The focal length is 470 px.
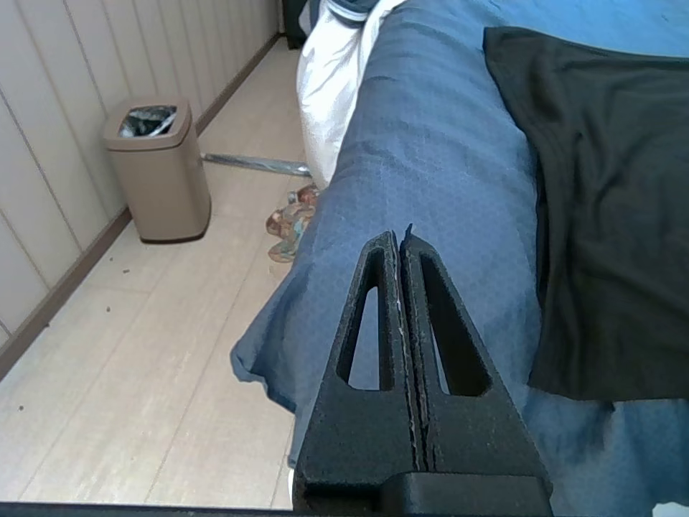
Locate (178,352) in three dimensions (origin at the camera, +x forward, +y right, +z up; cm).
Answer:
(101.5, -36.0, -20.4)

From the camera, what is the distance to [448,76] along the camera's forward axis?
501 mm

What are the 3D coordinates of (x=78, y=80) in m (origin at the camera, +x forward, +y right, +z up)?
(1.075, -0.604, 0.405)

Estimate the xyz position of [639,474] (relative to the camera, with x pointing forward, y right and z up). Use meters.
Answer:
(0.332, 0.215, -0.157)

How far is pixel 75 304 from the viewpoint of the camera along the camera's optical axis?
1106 millimetres

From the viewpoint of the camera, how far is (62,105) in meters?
1.041

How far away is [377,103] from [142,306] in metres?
0.832

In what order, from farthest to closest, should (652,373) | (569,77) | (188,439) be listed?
(188,439) > (569,77) > (652,373)

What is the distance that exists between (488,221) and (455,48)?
1.046 feet

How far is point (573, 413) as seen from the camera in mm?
327

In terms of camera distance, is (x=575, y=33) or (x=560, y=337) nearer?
(x=560, y=337)

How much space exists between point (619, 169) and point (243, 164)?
1.226 m

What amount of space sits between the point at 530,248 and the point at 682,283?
95 millimetres

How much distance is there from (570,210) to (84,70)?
1.144 meters

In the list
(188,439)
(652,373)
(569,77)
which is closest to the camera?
(652,373)

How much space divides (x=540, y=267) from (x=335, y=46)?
73.4 centimetres

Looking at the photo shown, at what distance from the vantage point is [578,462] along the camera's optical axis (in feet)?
1.096

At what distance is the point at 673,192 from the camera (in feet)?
1.108

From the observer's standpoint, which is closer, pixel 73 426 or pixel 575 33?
pixel 575 33

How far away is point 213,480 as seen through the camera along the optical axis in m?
0.837

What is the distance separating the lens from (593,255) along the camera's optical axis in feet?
0.988

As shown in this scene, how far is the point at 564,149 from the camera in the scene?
35.2 centimetres
